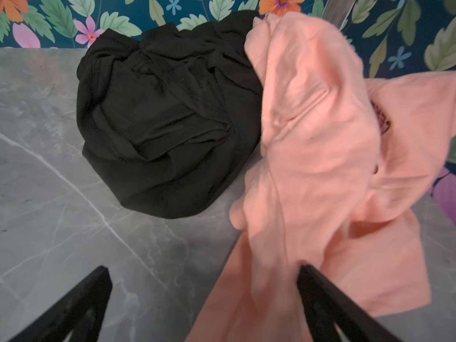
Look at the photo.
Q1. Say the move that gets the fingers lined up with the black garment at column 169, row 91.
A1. 4.1 centimetres to the left; 5.6 centimetres up.

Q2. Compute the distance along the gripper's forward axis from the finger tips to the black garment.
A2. About 19.5 centimetres.

